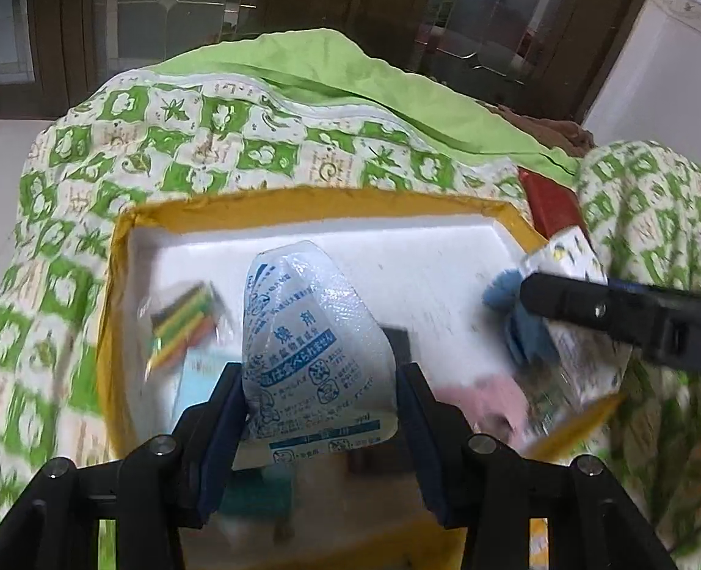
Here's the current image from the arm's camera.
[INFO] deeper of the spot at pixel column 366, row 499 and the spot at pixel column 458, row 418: the spot at pixel column 366, row 499
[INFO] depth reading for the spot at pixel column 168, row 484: 6.5 cm
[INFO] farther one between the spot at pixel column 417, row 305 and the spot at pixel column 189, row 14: the spot at pixel column 189, row 14
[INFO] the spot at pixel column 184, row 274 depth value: 20.2 cm
